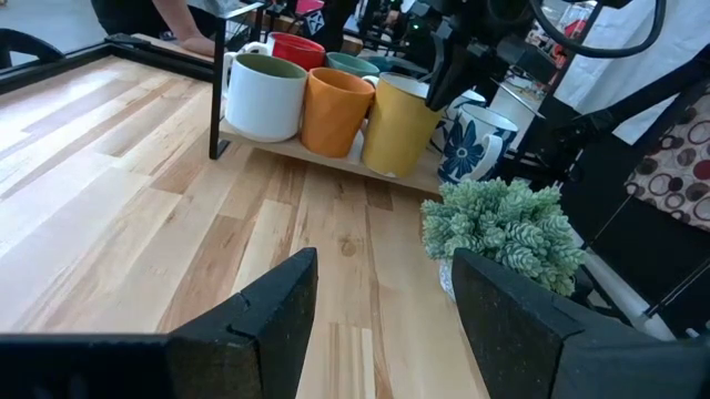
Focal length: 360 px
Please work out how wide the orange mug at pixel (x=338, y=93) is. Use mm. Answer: 76 millimetres.
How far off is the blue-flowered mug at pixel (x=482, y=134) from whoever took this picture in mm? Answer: 472 millimetres.
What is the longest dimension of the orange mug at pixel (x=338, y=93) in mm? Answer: 121 millimetres.
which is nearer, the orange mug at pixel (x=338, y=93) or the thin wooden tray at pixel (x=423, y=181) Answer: The orange mug.
